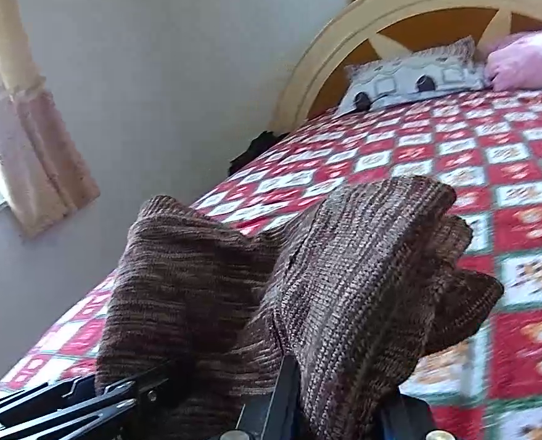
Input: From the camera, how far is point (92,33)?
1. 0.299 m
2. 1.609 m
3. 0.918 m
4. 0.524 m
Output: 2
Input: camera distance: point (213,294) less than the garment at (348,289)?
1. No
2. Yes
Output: 1
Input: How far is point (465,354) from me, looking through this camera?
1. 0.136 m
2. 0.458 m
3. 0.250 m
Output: 3
